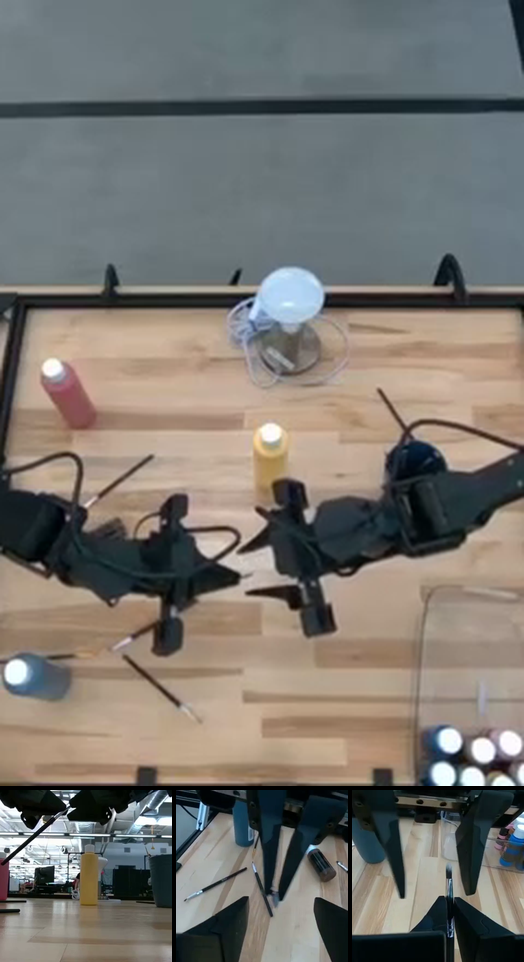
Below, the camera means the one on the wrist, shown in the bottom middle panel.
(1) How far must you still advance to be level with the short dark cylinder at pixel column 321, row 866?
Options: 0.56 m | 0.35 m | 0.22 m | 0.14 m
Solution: 0.22 m
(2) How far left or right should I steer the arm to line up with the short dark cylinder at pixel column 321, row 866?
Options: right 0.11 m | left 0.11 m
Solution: right 0.11 m
